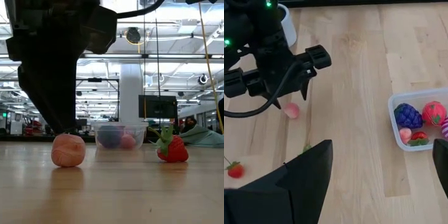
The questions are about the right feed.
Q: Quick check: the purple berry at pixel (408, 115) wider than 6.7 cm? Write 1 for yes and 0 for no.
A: 0
